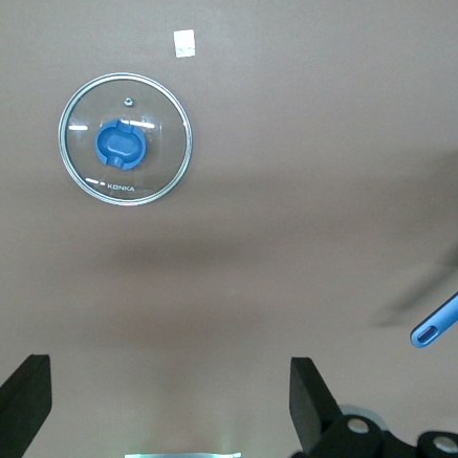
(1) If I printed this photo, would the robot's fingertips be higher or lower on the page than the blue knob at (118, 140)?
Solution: lower
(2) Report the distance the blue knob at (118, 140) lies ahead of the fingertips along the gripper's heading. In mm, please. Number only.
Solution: 344
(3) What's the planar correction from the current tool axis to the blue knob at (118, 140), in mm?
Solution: left by 87; up by 118
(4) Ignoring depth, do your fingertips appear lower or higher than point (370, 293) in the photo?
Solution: lower
